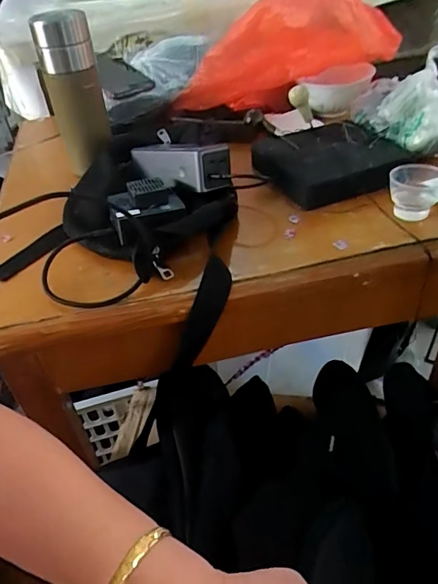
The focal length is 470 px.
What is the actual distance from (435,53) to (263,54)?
23.8 cm

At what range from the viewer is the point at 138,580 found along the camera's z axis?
0.251 metres

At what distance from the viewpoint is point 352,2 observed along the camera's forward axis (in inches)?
25.44

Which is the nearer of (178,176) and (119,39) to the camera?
(178,176)

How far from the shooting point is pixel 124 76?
87.1 cm

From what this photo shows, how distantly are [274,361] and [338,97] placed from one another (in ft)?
1.740

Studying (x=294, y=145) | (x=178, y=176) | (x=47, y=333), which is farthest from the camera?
(x=294, y=145)

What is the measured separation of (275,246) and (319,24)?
0.383 m

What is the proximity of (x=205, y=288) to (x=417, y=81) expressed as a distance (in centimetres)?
38.9

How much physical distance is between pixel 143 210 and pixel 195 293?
0.117 metres

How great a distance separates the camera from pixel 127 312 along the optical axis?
44.6 centimetres

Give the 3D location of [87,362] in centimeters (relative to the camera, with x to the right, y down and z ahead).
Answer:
(-13.8, 7.4, 47.9)

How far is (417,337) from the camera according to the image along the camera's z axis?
1074mm

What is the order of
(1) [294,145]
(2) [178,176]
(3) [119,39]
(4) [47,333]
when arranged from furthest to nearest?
(3) [119,39]
(1) [294,145]
(2) [178,176]
(4) [47,333]

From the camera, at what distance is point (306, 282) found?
47.0 cm

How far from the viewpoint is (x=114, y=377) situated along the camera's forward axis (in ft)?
1.671

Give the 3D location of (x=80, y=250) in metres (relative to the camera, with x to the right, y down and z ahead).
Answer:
(-0.151, -0.045, 0.505)

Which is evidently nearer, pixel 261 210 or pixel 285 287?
pixel 285 287

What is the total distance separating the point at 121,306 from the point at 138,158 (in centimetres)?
23.0

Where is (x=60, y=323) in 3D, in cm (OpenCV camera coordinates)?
(-15.1, 3.0, 43.6)

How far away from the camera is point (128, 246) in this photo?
0.491 metres

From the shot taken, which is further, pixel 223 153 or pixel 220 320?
pixel 223 153

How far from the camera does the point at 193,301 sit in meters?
0.453
